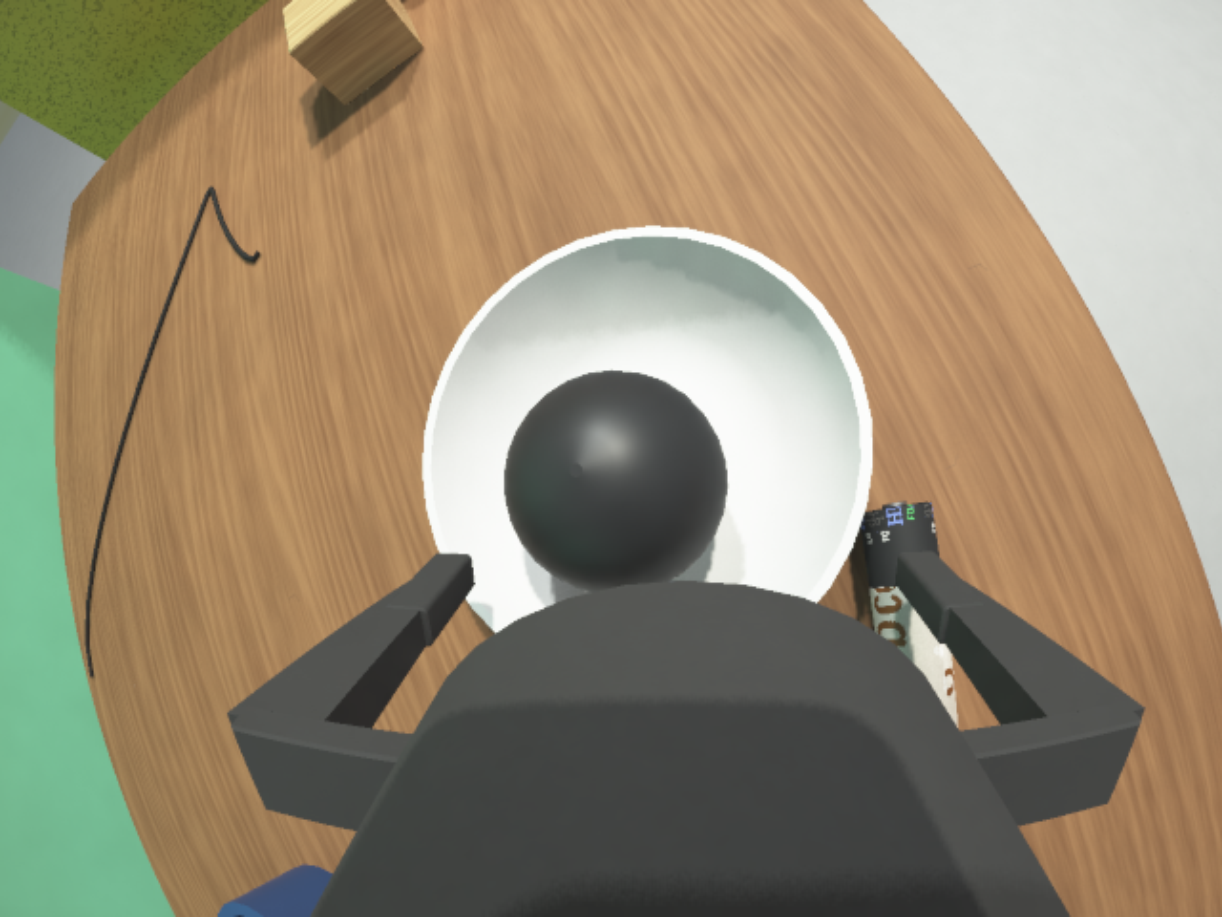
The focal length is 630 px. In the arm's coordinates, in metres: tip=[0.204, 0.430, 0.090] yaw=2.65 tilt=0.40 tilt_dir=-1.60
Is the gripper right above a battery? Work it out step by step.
Battery: at (890, 604)
Where the gripper would land: (710, 567)
Offset right in the picture ~ 0.050 m
Offset up in the picture ~ -0.011 m
Picture right, in the arm's axes = (cos(yaw), sin(yaw)) = (cos(2.65), sin(2.65)) = (-0.882, 0.472)
Picture up, in the arm's axes = (-sin(yaw), cos(yaw)) = (-0.472, -0.882)
Move = offset right * picture right + offset up * picture up = 0.050 * (-0.882, 0.472) + (-0.011) * (-0.472, -0.882) = (-0.039, 0.033) m
Target = tip + move = (0.204, 0.430) + (-0.039, 0.033) = (0.165, 0.463) m
Length of the move = sqrt((-0.039)**2 + 0.033**2) = 0.051 m
Lined up (within 0.02 m)? 0.051 >= 0.02, so no
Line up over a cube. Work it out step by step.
Cube: at (350, 41)
Where the gripper would land: (710, 567)
Offset right in the picture ~ -0.160 m
Offset up in the picture ~ 0.224 m
Picture right, in the arm's axes = (cos(yaw), sin(yaw)) = (cos(2.65), sin(2.65)) = (-0.882, 0.472)
Picture up, in the arm's axes = (-sin(yaw), cos(yaw)) = (-0.472, -0.882)
Move = offset right * picture right + offset up * picture up = -0.160 * (-0.882, 0.472) + 0.224 * (-0.472, -0.882) = (0.035, -0.273) m
Target = tip + move = (0.204, 0.430) + (0.035, -0.273) = (0.239, 0.157) m
Length of the move = sqrt(0.035**2 + (-0.273)**2) = 0.275 m
Lined up already (within 0.02 m)? 0.275 >= 0.02, so no
